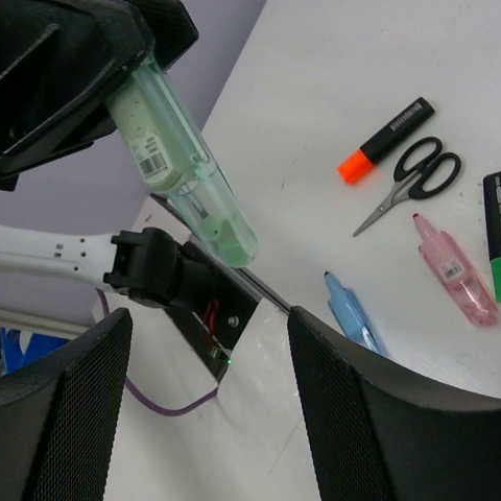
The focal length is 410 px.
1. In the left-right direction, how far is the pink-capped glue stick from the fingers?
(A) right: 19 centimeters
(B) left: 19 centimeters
A
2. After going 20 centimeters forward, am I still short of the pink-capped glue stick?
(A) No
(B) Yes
A
